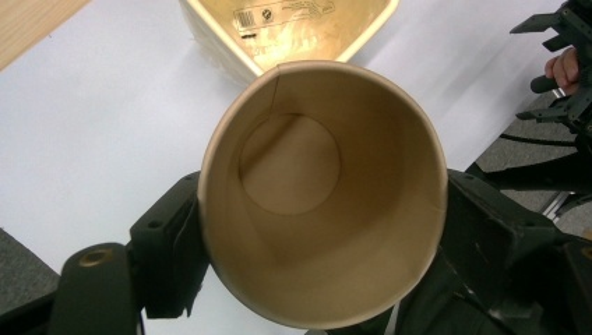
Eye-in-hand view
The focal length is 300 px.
What's the distance from my viewpoint to the cup at column 321, row 189?
Answer:
15.6cm
What's the distance from my viewpoint to the spot at column 443, row 16?
Answer:
43.5cm
What's the distance from my viewpoint to the spot at column 321, row 200?
Answer:
15.6cm
